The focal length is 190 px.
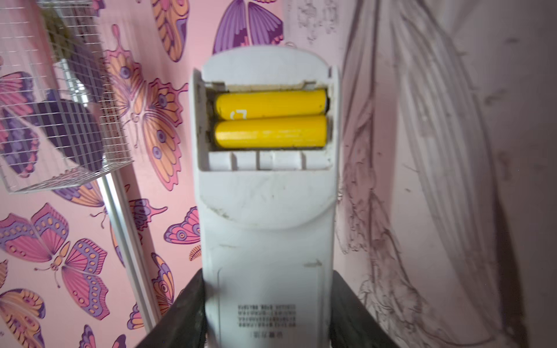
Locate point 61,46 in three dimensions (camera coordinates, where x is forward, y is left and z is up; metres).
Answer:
(0.252, 0.266, 0.150)

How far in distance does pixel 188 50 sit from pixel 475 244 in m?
0.476

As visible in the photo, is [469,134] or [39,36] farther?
[39,36]

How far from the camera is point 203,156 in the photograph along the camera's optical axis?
0.075 metres

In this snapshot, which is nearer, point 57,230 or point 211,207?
point 211,207

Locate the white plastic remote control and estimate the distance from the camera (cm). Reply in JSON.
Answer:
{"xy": [265, 217], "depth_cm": 7.4}

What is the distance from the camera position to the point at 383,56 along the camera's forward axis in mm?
122

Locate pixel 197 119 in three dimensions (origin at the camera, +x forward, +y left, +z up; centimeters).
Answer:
(7.4, 2.6, 1.8)

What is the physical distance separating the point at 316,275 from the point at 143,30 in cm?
50.1

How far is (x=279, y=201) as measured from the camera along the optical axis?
0.073 meters

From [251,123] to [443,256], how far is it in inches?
4.46

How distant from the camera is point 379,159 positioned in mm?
138

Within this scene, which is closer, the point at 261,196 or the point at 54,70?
the point at 261,196

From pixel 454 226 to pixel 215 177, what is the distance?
0.110 meters

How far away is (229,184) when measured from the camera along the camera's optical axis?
0.074 meters

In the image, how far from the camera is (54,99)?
240 millimetres

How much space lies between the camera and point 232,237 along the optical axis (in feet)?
0.258

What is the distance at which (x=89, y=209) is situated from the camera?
458mm
